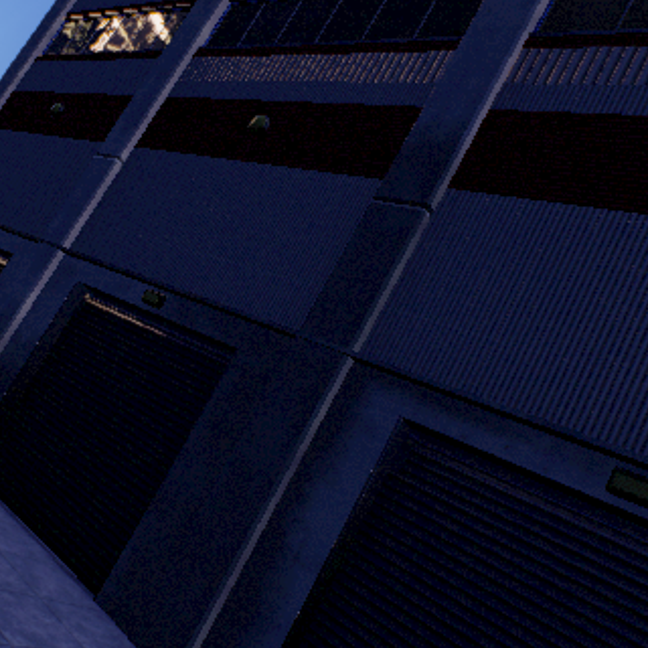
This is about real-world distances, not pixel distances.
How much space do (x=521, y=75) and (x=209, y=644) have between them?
9.45 metres

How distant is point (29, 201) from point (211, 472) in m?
10.2

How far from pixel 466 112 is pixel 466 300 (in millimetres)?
3220

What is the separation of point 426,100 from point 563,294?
4.44 metres

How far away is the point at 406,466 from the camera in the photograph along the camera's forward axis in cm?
881

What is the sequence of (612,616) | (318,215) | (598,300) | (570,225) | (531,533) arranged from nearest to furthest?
(612,616), (531,533), (598,300), (570,225), (318,215)

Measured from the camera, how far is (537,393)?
8.23 m

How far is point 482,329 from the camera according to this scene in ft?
29.2

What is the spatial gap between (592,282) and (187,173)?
26.7 feet

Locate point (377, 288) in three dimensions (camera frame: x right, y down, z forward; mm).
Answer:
(709, -524, 9626)

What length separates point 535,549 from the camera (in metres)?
7.78

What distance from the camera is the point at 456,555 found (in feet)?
26.5

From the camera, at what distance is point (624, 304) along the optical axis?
831 cm

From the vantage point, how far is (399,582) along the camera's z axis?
26.8ft

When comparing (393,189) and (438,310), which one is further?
(393,189)

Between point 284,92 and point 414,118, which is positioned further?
point 284,92

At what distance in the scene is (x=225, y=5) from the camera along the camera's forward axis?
15.7 metres

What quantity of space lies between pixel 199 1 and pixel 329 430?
40.4 feet

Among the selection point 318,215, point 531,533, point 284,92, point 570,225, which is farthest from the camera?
point 284,92

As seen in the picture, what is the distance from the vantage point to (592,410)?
7903mm

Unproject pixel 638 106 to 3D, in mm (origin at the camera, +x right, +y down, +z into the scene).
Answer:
(4107, -2932, 9481)

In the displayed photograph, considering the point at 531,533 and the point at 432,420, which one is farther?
the point at 432,420

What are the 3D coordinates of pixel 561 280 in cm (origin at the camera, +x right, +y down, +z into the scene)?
(290, -56, 877)
